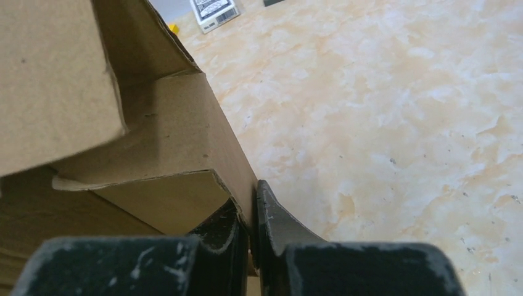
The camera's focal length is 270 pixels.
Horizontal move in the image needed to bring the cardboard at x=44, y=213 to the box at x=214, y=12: right.
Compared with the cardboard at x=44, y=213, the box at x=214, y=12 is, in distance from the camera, farther.
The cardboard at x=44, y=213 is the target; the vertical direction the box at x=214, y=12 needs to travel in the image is down.
